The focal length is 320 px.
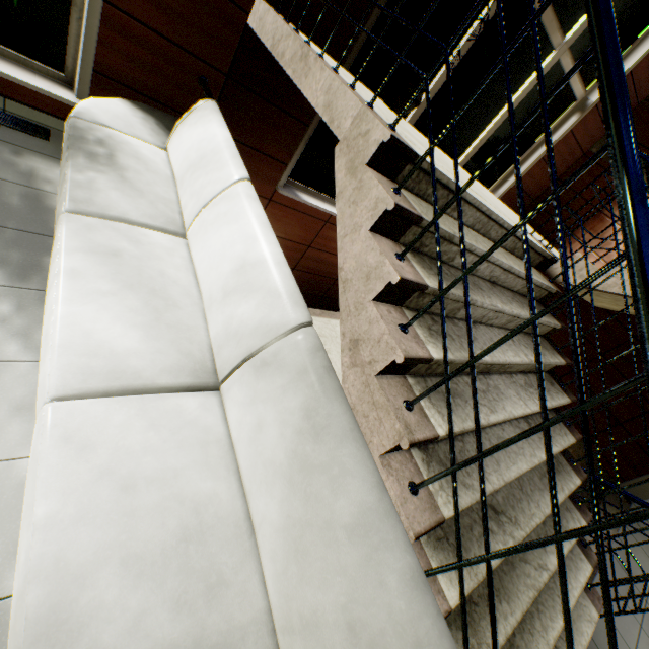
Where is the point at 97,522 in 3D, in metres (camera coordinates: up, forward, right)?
(-0.58, 0.94, -0.66)

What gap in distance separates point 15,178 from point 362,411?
9.53 ft

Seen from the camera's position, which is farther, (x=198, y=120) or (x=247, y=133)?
(x=247, y=133)

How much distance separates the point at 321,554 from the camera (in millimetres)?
958

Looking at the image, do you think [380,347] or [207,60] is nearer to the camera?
[380,347]

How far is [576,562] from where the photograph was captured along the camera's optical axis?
261 cm

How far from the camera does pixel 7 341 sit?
5.43 feet

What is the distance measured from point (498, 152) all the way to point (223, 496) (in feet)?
5.32

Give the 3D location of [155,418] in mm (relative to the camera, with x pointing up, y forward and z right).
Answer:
(-352, 1218, -634)

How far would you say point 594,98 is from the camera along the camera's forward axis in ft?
16.3

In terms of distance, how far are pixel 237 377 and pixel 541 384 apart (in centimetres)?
111

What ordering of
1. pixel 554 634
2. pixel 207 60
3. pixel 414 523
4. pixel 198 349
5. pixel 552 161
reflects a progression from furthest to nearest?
pixel 207 60 → pixel 554 634 → pixel 198 349 → pixel 414 523 → pixel 552 161

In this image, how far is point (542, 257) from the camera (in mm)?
3104

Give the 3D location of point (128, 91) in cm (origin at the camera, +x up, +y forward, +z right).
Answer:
(208, 290, -176)

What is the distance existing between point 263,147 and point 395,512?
3.89 metres

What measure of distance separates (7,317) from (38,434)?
3.56 ft

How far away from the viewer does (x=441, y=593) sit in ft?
4.39

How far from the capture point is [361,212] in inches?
62.2

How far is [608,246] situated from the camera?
5.51m

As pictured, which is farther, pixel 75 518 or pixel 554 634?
pixel 554 634

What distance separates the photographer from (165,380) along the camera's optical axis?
52.8 inches

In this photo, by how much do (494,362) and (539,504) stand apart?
112 cm

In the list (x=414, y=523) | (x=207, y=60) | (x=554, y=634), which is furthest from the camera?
(x=207, y=60)
